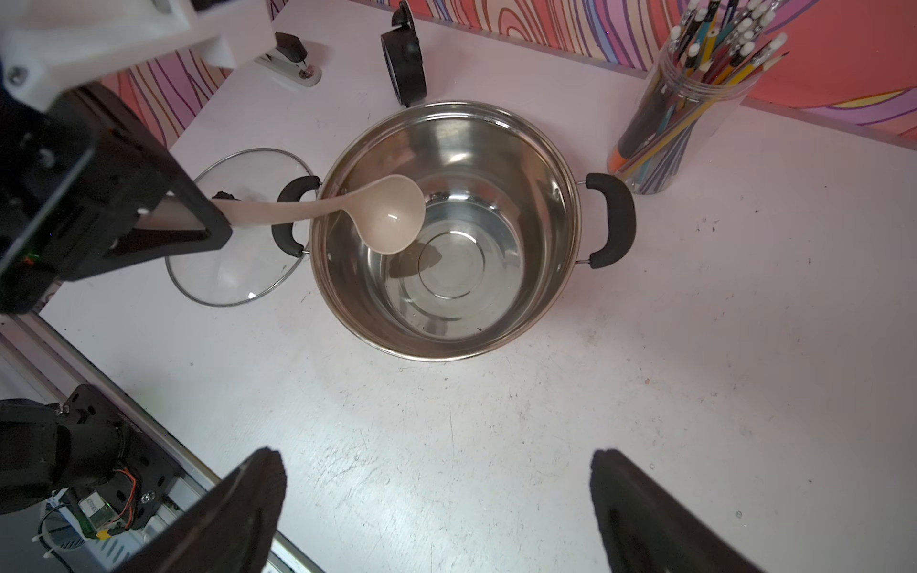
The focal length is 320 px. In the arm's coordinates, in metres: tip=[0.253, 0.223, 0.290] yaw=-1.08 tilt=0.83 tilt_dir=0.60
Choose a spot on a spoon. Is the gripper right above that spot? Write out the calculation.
Spoon: pixel (387, 206)
Going straight down, the gripper lands at: (473, 430)
Error right in the picture ≈ -0.097 m
Error up in the picture ≈ 0.233 m
Picture right, in the arm's axes = (cos(yaw), sin(yaw)) = (cos(-1.08), sin(-1.08)) = (0.471, -0.882)
Picture up, in the arm's axes = (-sin(yaw), cos(yaw)) = (0.882, 0.471)
Move = error right × picture right + error up × picture up = -0.097 × (0.471, -0.882) + 0.233 × (0.882, 0.471) = (0.160, 0.195) m
Goal = tip + move = (0.253, 0.223) + (0.160, 0.195) = (0.413, 0.418) m
Distance to move = √(0.160² + 0.195²) = 0.252 m
Lined up (within 0.02 m)? 0.252 ≥ 0.02, so no
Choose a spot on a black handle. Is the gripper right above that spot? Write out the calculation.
Black handle: pixel (622, 216)
Going straight down, the gripper lands at: (473, 430)
Error right in the picture ≈ 0.137 m
Error up in the picture ≈ 0.168 m
Picture right, in the arm's axes = (cos(yaw), sin(yaw)) = (cos(-1.08), sin(-1.08)) = (0.471, -0.882)
Picture up, in the arm's axes = (-sin(yaw), cos(yaw)) = (0.882, 0.471)
Move = error right × picture right + error up × picture up = 0.137 × (0.471, -0.882) + 0.168 × (0.882, 0.471) = (0.213, -0.042) m
Goal = tip + move = (0.253, 0.223) + (0.213, -0.042) = (0.466, 0.181) m
Distance to move = √(0.213² + (-0.042)²) = 0.217 m
Lined up (within 0.02 m)? 0.217 ≥ 0.02, so no
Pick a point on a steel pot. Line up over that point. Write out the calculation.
Steel pot: pixel (441, 301)
Going straight down, the gripper lands at: (473, 430)
Error right in the picture ≈ -0.039 m
Error up in the picture ≈ 0.143 m
Picture right, in the arm's axes = (cos(yaw), sin(yaw)) = (cos(-1.08), sin(-1.08)) = (0.471, -0.882)
Picture up, in the arm's axes = (-sin(yaw), cos(yaw)) = (0.882, 0.471)
Move = error right × picture right + error up × picture up = -0.039 × (0.471, -0.882) + 0.143 × (0.882, 0.471) = (0.108, 0.102) m
Goal = tip + move = (0.253, 0.223) + (0.108, 0.102) = (0.361, 0.325) m
Distance to move = √(0.108² + 0.102²) = 0.149 m
Lined up to begin with (within 0.02 m)? 0.149 ≥ 0.02, so no
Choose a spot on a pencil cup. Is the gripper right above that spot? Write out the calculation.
Pencil cup: pixel (683, 108)
Going straight down, the gripper lands at: (473, 430)
Error right in the picture ≈ 0.210 m
Error up in the picture ≈ 0.272 m
Picture right, in the arm's axes = (cos(yaw), sin(yaw)) = (cos(-1.08), sin(-1.08)) = (0.471, -0.882)
Picture up, in the arm's axes = (-sin(yaw), cos(yaw)) = (0.882, 0.471)
Move = error right × picture right + error up × picture up = 0.210 × (0.471, -0.882) + 0.272 × (0.882, 0.471) = (0.339, -0.057) m
Goal = tip + move = (0.253, 0.223) + (0.339, -0.057) = (0.592, 0.166) m
Distance to move = √(0.339² + (-0.057)²) = 0.344 m
Lined up (within 0.02 m)? 0.344 ≥ 0.02, so no
